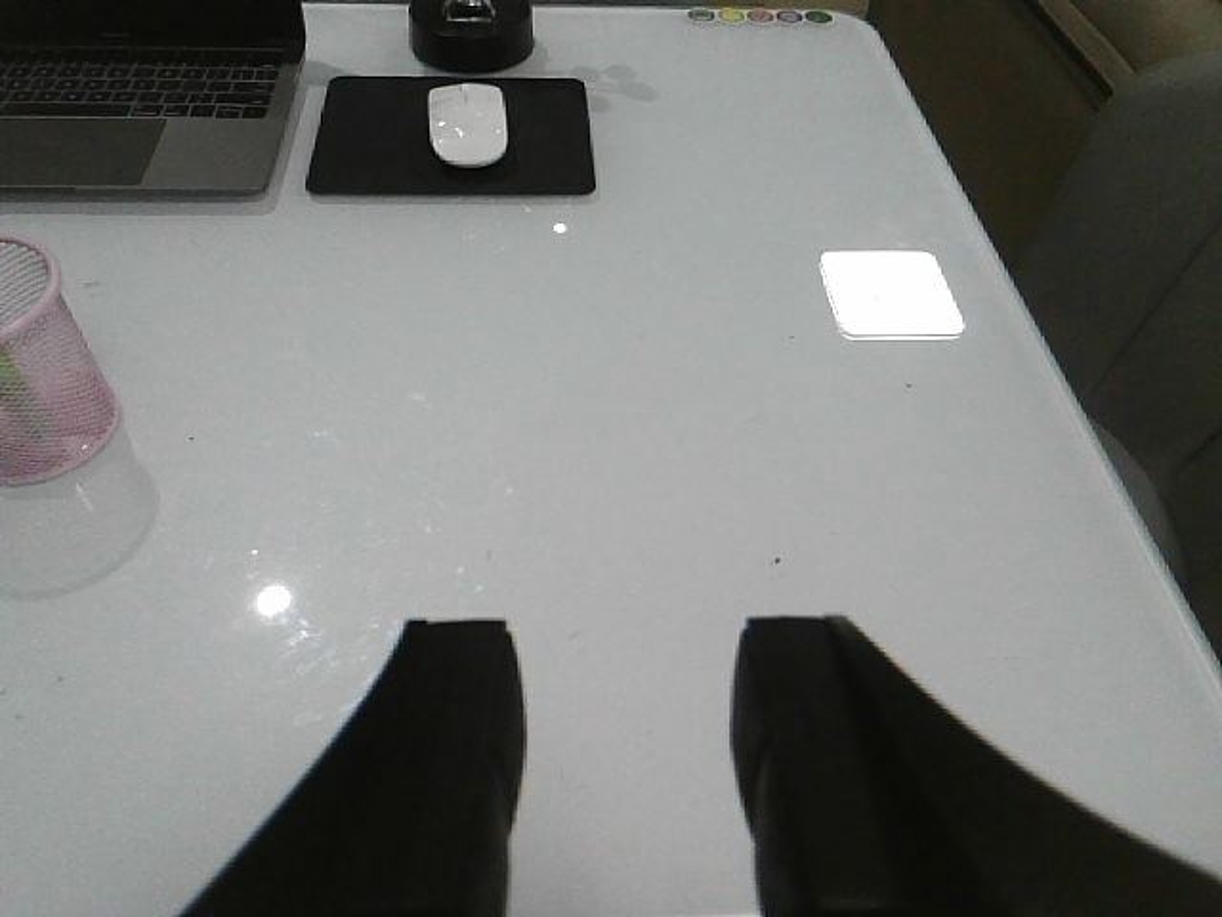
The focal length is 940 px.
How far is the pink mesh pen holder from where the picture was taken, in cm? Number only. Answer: 48.0
